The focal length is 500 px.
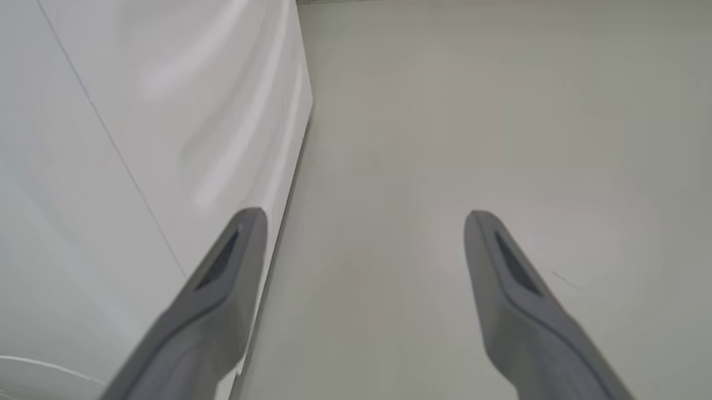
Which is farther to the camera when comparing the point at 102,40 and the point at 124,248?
the point at 124,248

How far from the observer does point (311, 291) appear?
474 millimetres

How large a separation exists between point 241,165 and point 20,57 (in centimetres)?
23.2

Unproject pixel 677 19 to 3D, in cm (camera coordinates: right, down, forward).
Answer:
(47.6, -26.6, 71.9)

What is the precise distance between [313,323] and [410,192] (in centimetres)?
17.6

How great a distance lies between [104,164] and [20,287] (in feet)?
0.240

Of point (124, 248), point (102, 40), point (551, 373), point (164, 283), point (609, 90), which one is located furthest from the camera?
point (609, 90)

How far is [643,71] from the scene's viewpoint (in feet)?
2.115

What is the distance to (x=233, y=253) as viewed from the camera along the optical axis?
8.9cm

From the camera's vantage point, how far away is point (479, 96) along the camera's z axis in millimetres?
646

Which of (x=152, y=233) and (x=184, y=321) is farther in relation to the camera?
(x=152, y=233)

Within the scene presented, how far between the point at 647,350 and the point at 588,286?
0.065m

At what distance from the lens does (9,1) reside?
16.7 cm

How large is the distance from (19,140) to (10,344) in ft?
0.573

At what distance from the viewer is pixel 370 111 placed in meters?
0.647

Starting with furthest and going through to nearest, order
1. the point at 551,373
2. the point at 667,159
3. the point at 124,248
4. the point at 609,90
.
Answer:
the point at 609,90, the point at 667,159, the point at 124,248, the point at 551,373

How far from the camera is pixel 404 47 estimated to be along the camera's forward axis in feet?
2.440

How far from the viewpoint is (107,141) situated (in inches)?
9.01

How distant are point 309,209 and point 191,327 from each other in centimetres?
46.7

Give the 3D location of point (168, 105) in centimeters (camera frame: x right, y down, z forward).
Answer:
(-10.7, -5.3, 28.0)

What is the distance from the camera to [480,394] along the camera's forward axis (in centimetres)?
39.6

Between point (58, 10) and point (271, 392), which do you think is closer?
point (58, 10)

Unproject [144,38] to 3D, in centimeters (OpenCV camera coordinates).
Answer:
(-11.1, -8.4, 25.3)
